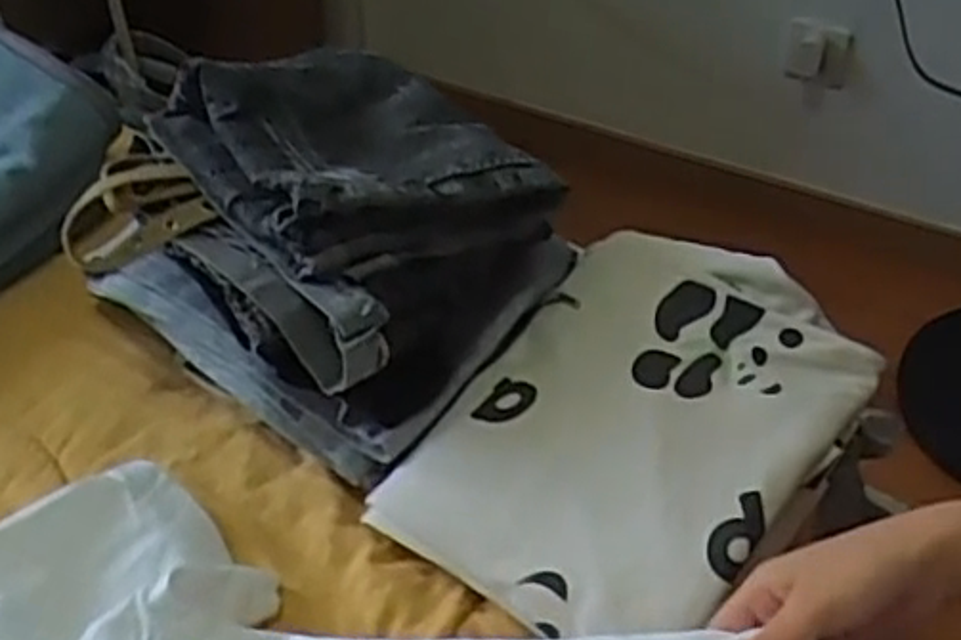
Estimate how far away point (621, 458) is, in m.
0.618
